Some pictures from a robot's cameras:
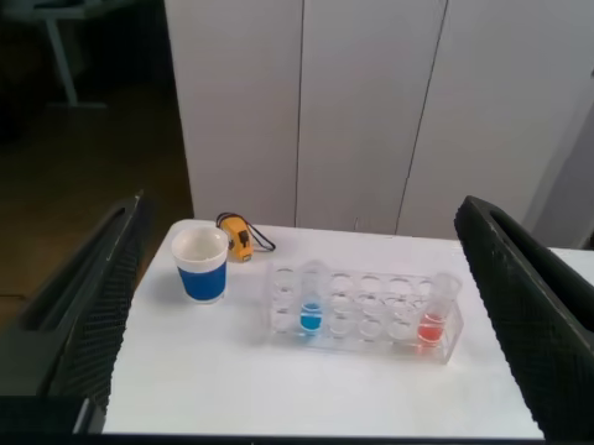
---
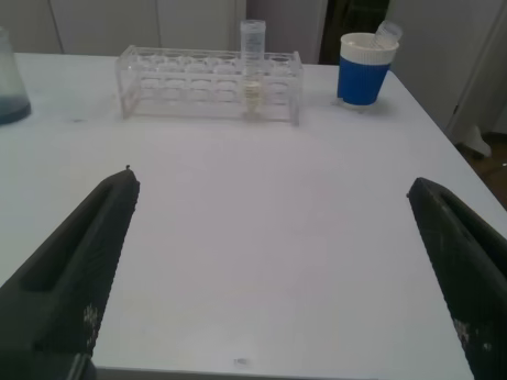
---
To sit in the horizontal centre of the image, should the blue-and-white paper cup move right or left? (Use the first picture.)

right

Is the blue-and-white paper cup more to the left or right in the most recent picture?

right

